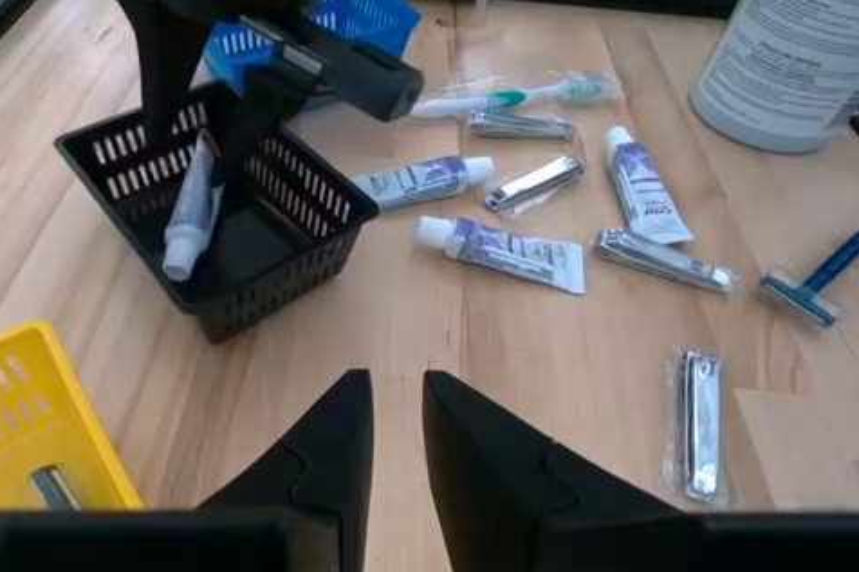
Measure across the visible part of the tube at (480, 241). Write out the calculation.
Physical size: about 10.2 cm
Edges: (418, 223), (583, 271)
Size in the image = sqrt((583 - 418)^2 + (271 - 223)^2) = 172 px
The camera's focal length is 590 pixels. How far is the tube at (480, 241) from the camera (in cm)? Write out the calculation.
Distance from the camera = focal length * physical size / size in the image = 590 * 10.2 / 172 = 35.0 cm
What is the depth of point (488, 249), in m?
0.338
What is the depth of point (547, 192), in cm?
39.3
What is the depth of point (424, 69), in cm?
48.7
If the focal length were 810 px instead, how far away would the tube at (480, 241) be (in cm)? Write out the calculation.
Distance from the camera = focal length * physical size / size in the image = 810 * 10.2 / 172 = 48.0 cm
